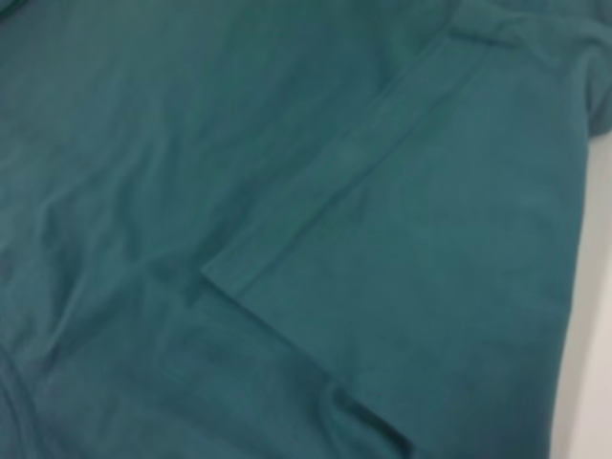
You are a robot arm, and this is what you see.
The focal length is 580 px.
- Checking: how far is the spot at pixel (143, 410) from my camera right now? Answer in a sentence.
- The z-distance from the camera to the spot at pixel (143, 410) is 22.5 cm.
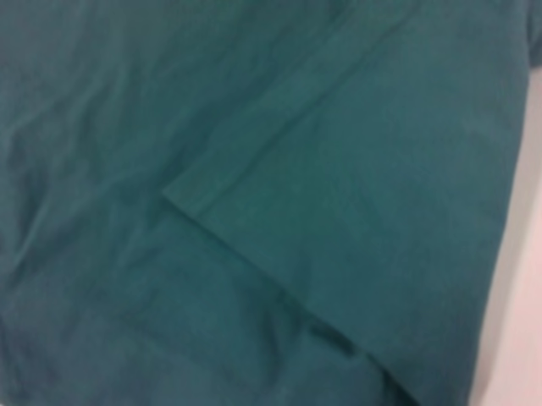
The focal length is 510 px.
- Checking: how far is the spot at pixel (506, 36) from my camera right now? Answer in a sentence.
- The z-distance from the camera to the spot at pixel (506, 36) is 24.9 cm.
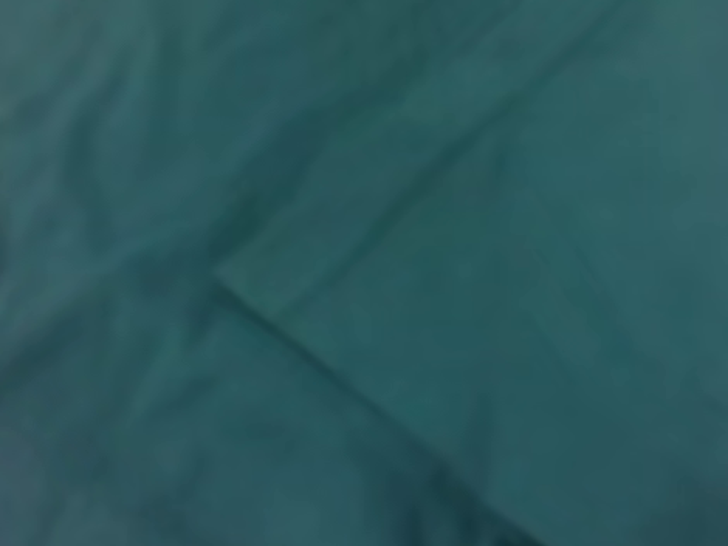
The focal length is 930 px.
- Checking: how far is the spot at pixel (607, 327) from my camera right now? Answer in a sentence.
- The z-distance from the camera to the spot at pixel (607, 327) is 21.6 cm.
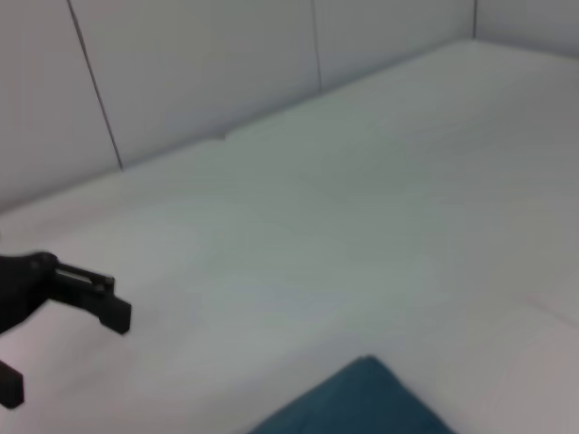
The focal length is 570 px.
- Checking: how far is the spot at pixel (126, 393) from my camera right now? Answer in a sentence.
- The z-distance from the camera to the spot at pixel (126, 393) is 45.8 cm.
